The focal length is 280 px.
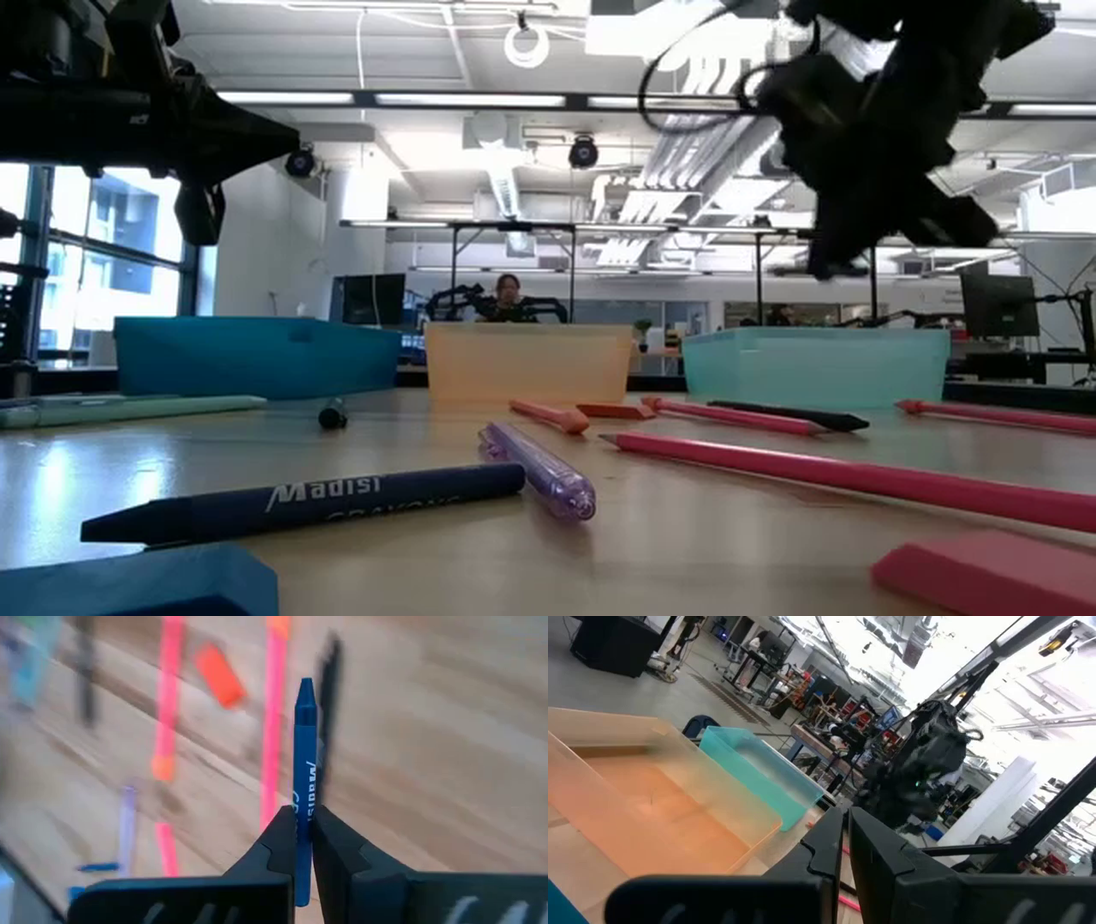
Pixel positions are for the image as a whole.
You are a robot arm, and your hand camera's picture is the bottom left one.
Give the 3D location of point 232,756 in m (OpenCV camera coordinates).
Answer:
(-0.034, -0.011, 0.233)

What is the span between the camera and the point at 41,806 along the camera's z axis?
0.387 m

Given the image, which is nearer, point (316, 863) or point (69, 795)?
point (316, 863)

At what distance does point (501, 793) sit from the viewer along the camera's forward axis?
6.05 inches

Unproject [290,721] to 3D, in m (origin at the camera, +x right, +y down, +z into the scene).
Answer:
(0.012, -0.036, 0.207)

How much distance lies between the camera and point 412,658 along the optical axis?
16.7 centimetres

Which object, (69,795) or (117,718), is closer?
(117,718)

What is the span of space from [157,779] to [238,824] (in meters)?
0.100

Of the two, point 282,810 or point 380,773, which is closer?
point 282,810

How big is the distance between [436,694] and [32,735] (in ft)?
1.538

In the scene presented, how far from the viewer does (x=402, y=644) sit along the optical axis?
168 millimetres

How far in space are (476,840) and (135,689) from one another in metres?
0.304

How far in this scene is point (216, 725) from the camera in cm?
23.7

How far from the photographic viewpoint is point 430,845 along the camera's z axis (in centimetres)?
17.2

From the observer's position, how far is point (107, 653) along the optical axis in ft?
0.959

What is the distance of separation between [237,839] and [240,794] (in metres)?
0.040

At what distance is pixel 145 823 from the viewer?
0.955 ft
